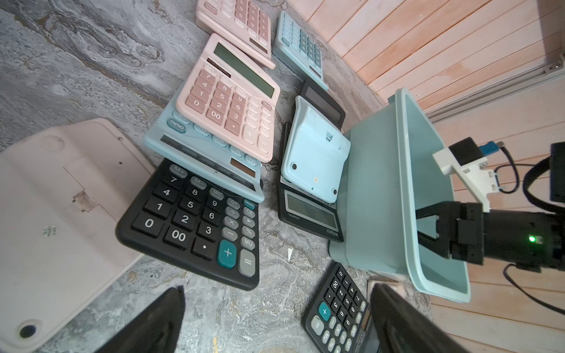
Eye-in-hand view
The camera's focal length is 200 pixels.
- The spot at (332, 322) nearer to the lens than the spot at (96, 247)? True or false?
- False
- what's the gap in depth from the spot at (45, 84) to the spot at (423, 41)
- 13.2 inches
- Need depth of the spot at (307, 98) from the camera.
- 13.8 inches
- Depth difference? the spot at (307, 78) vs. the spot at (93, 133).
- 6.9 inches
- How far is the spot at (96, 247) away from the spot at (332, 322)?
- 11.9 inches
